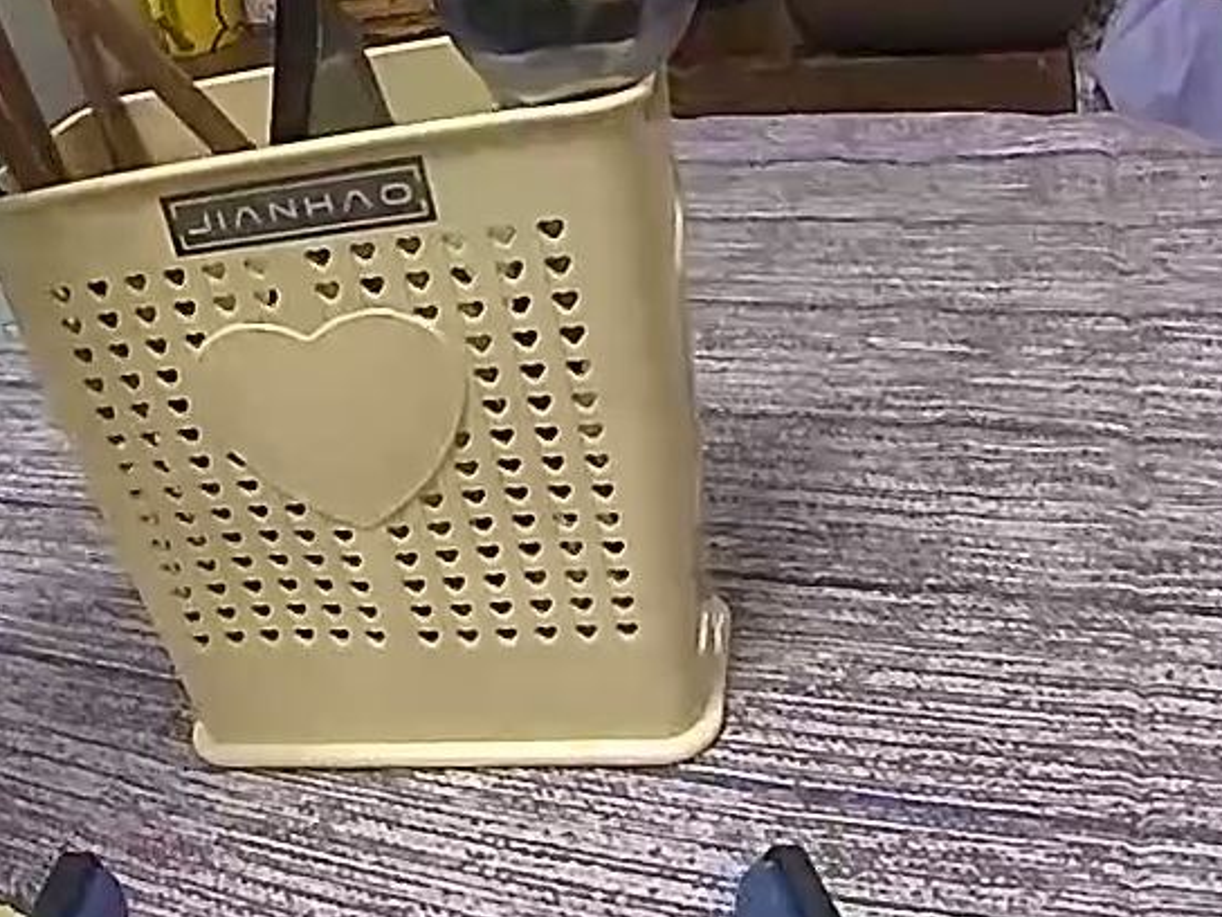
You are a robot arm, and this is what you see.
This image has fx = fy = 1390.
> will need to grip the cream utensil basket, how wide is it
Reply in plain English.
Maybe 13.3 cm.
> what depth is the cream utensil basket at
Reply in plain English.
The camera is 27.2 cm from the cream utensil basket.
